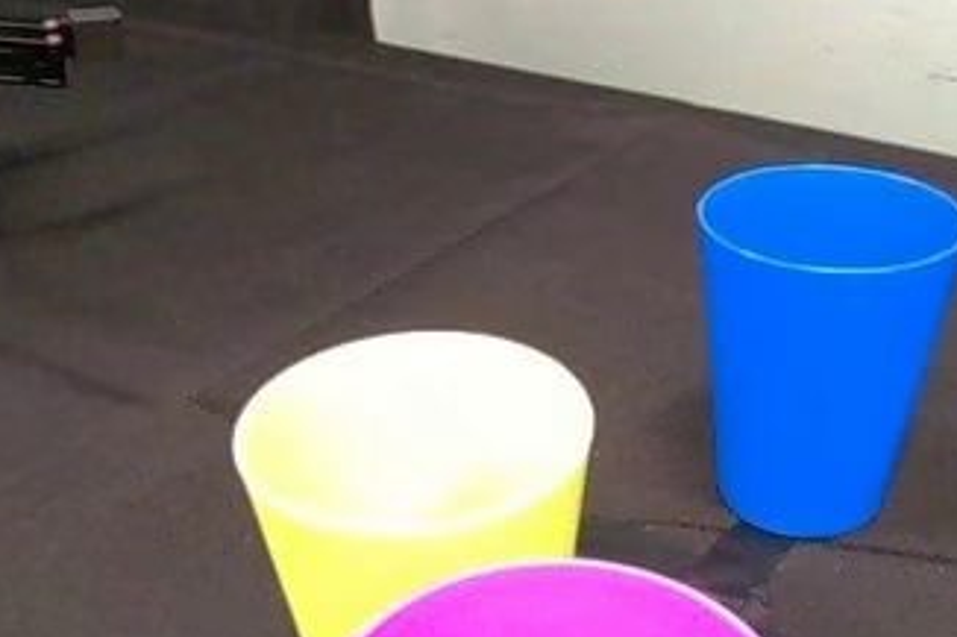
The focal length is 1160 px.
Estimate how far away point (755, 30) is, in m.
0.832
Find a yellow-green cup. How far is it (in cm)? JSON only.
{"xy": [409, 459], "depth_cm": 23.6}
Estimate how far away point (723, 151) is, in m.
0.534
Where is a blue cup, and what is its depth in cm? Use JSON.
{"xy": [820, 347], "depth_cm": 26.3}
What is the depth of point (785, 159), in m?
0.519
